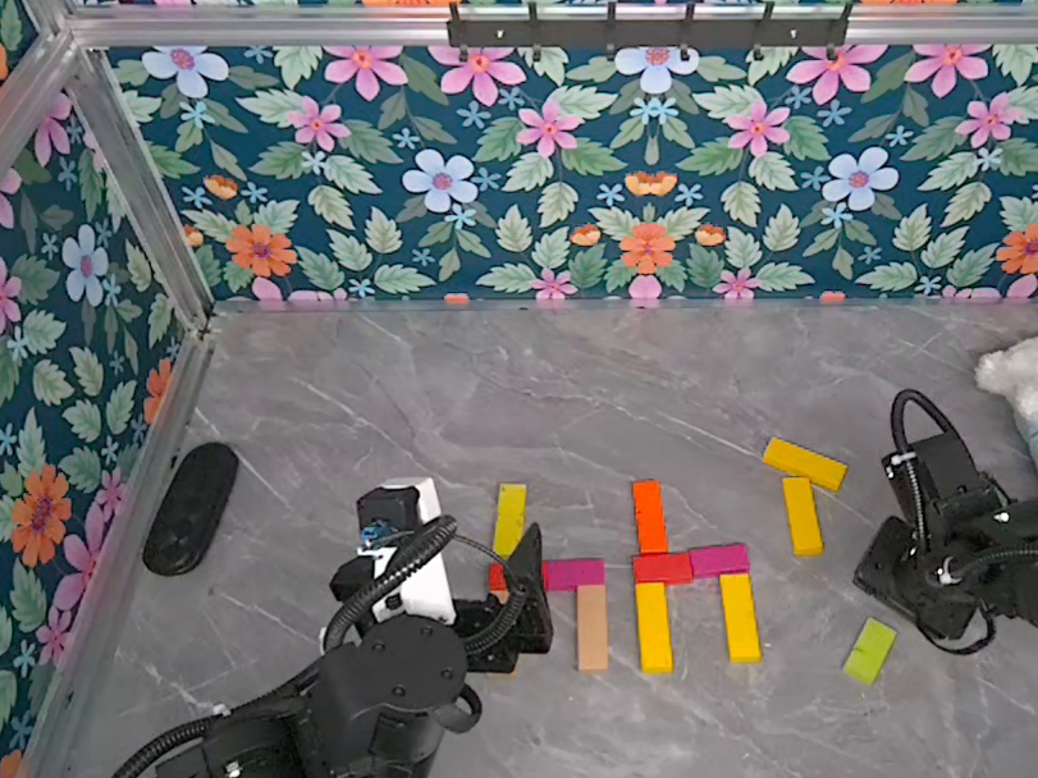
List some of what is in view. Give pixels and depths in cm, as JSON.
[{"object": "orange block", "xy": [650, 508], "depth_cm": 102.1}, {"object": "yellow block", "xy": [654, 609], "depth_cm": 94.2}, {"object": "magenta block", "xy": [717, 561], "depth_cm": 98.2}, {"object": "natural wood block", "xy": [594, 602], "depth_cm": 95.4}, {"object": "long yellow block", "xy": [512, 506], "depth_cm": 102.6}, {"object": "black oval remote", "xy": [192, 511], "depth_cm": 99.7}]
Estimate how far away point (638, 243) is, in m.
1.193
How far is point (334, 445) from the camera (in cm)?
109.1
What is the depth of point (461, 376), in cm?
116.0
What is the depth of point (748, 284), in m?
1.242
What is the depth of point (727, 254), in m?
1.203
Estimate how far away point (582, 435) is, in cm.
110.1
